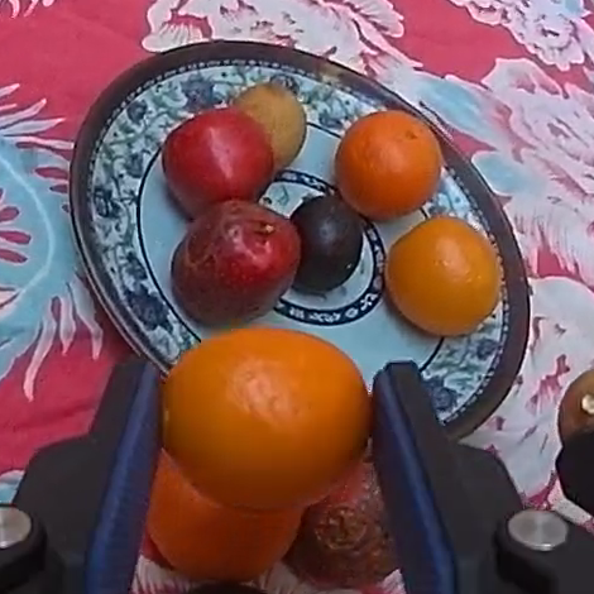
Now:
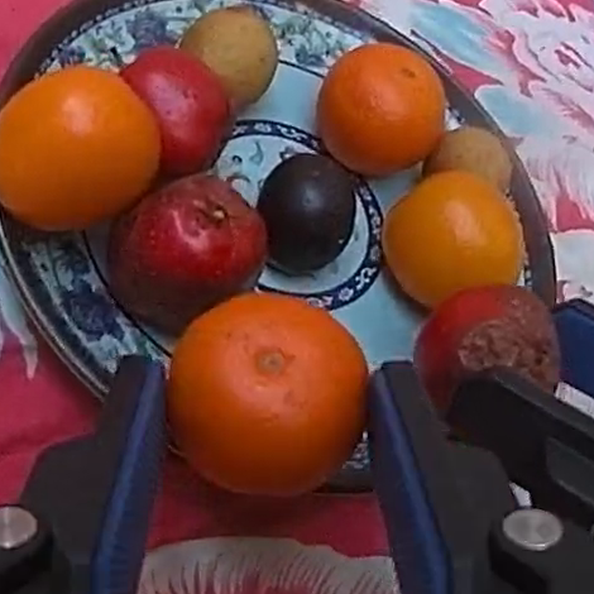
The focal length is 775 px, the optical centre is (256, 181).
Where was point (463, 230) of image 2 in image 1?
[450, 262]
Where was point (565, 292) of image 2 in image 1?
[541, 327]
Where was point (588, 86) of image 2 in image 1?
[575, 155]
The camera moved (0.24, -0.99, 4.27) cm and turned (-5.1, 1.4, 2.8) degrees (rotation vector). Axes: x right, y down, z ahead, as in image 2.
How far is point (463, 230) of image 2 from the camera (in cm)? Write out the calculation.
Same point in image 1: (450, 262)
Lens distortion: small
Without the rotation = (450, 262) rotated by (5.1, -1.4, -2.8) degrees = (431, 183)
Parallax in y = 183 - 230 = -47 px
Pixels from centre = 183 - 181 = 2 px
Depth = (focal length · move down - pixels from centre · move ahead) / parallax = (775 · (-0.99) - 2 · 4.27) / (-47) = (-767.25 - 8.54) / (-47) = -775.79 / (-47) = 16.5 cm
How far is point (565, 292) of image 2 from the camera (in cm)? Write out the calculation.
Same point in image 1: (541, 327)
Lens distortion: too large to triangulate
Depth ≈ 21.7 cm
